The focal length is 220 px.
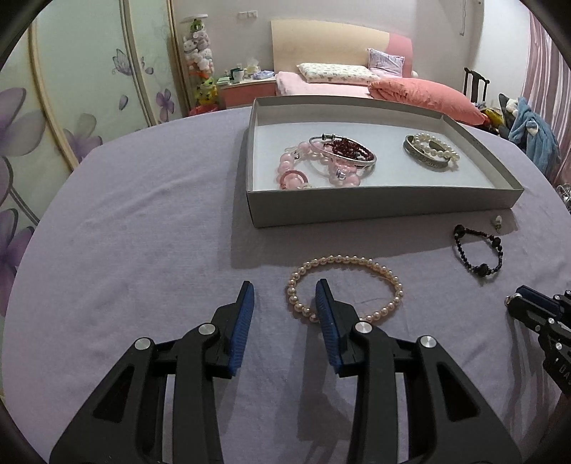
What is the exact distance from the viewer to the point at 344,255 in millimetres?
141

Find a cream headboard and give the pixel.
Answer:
[321,43]

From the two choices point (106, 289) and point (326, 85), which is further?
point (326, 85)

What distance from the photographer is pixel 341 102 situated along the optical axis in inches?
10.56

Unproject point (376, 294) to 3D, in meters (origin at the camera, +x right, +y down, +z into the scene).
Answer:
(0.056, 0.038, 0.123)

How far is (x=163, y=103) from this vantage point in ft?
4.132

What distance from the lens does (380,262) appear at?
0.448 ft

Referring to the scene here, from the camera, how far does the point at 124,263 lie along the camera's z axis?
0.459 feet

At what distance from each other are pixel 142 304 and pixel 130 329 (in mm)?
20

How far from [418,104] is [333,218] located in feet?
3.966

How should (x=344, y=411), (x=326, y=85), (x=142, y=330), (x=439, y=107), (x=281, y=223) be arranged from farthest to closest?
1. (x=326, y=85)
2. (x=439, y=107)
3. (x=281, y=223)
4. (x=142, y=330)
5. (x=344, y=411)

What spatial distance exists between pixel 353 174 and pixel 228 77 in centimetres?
196.8

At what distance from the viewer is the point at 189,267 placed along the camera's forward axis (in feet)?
0.454

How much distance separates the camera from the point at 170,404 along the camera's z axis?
81 mm

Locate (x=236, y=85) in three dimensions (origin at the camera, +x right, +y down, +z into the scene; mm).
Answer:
(-396, -1195, 1480)

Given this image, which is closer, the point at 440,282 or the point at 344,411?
the point at 344,411

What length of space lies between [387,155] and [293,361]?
0.224 m

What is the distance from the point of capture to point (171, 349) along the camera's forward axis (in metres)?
0.064
